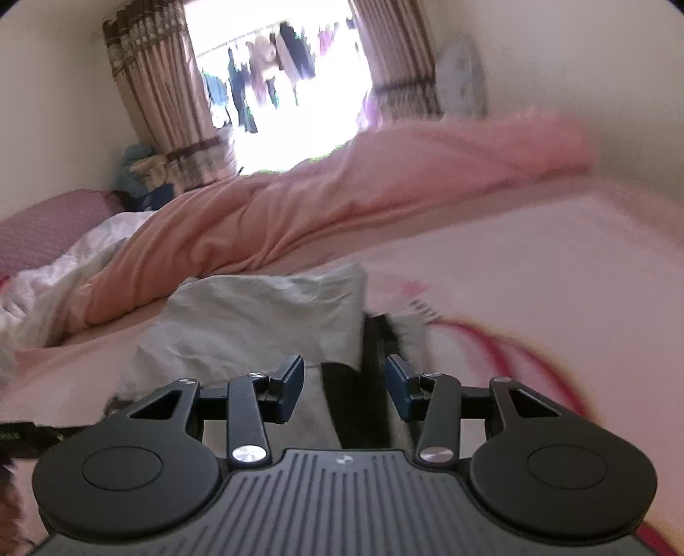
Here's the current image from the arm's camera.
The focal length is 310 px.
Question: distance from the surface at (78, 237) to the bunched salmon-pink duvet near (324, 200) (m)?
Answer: 1.613

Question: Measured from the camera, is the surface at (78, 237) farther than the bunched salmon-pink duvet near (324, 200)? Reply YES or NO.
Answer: YES

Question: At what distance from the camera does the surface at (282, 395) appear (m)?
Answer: 0.095

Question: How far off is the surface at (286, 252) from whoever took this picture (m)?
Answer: 0.583

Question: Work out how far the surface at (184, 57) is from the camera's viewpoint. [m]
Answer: 1.654

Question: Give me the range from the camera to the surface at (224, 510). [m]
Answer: 0.041

